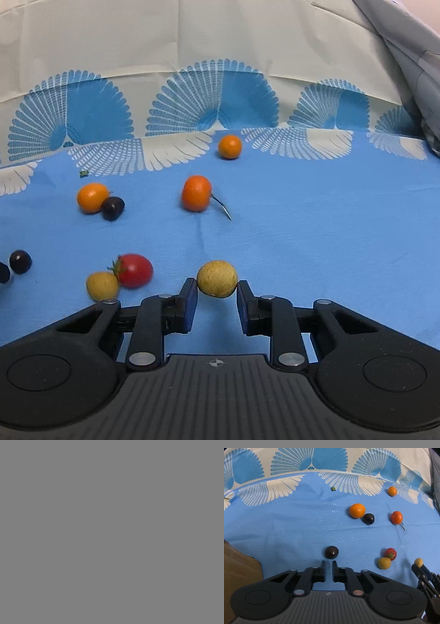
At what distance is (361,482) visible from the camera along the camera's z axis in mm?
292

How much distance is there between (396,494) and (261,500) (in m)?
0.486

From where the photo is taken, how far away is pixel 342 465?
292 millimetres

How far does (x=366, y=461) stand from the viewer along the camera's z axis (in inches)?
11.21

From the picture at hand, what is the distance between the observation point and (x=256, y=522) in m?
0.194

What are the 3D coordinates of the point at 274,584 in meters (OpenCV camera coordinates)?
(-0.042, 0.035, 0.063)

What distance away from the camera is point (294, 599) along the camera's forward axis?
0.051 meters

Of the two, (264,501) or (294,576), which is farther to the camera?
(264,501)

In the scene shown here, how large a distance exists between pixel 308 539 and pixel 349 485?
8.37 inches

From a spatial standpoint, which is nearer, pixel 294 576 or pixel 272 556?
pixel 294 576

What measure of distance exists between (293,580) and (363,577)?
0.211ft

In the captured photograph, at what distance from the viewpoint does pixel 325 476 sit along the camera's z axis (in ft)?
0.861

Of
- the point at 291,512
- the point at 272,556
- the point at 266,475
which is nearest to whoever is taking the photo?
the point at 272,556

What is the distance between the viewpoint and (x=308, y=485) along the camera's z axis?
24.5 centimetres

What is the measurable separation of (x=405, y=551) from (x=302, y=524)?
0.263 meters

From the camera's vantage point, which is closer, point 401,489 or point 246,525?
point 246,525

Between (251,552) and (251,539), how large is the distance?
3.1cm

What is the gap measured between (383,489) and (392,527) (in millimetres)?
176

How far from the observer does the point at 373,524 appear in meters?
0.228

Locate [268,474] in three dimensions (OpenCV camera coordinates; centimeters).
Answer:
(-20.7, -21.6, 23.9)

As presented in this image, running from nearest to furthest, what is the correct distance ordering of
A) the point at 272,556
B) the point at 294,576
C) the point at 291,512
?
the point at 294,576 < the point at 272,556 < the point at 291,512

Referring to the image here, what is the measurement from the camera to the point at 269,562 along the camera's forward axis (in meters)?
0.165

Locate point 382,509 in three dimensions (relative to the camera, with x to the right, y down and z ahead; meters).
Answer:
(0.156, -0.086, 0.258)
